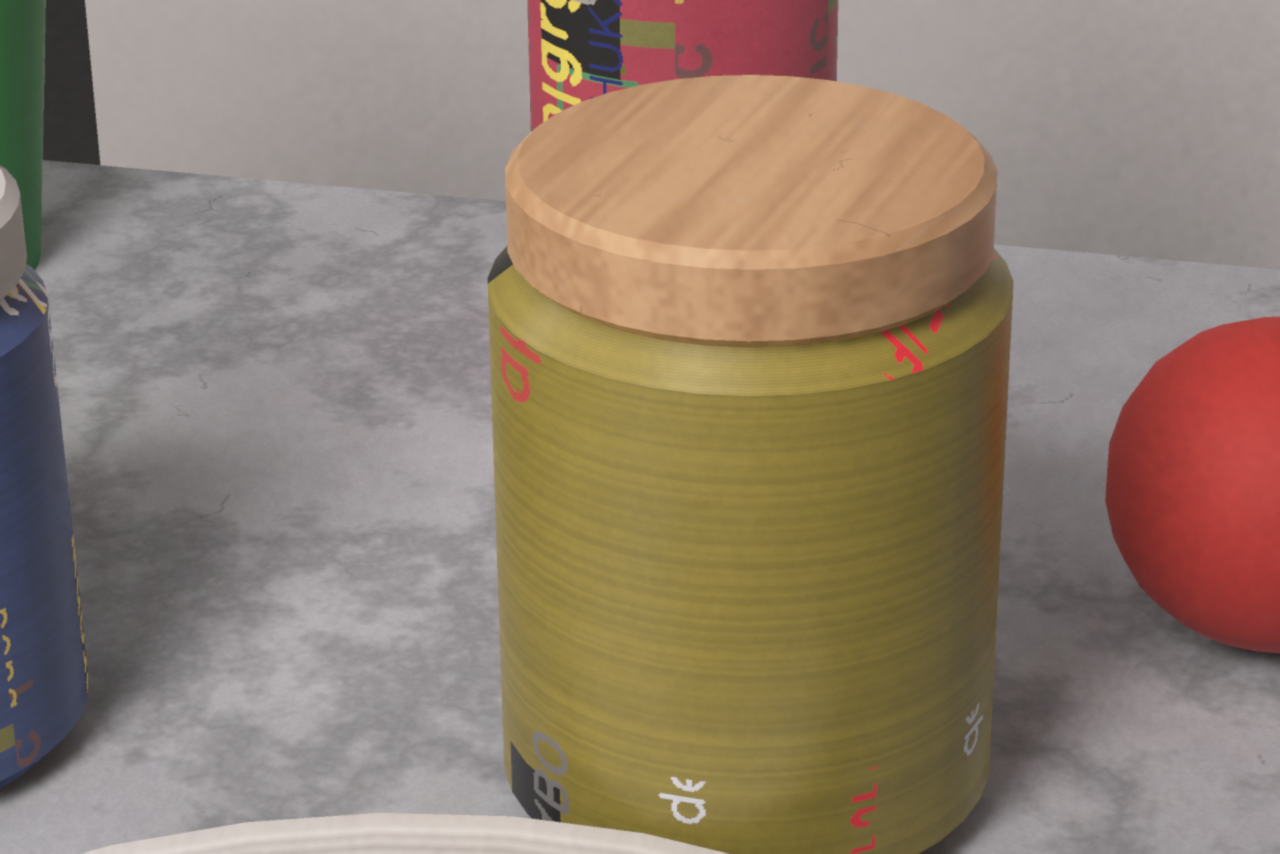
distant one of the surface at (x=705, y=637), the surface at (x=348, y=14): The surface at (x=348, y=14)
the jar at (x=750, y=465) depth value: 43.9 centimeters
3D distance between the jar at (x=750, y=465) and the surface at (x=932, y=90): 61.4 centimeters
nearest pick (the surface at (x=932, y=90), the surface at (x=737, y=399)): The surface at (x=737, y=399)
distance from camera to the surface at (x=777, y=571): 44.8 centimeters
